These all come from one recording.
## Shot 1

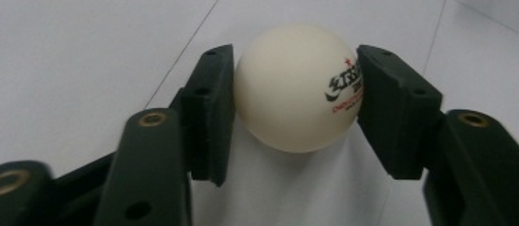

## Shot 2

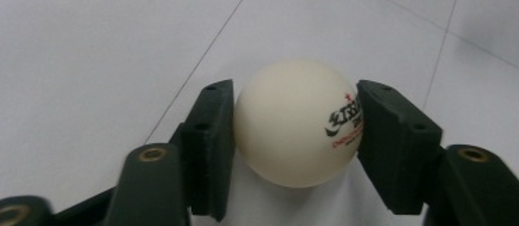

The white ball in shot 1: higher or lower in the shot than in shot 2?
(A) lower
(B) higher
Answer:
B
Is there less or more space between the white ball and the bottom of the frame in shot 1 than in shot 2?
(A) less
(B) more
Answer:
B
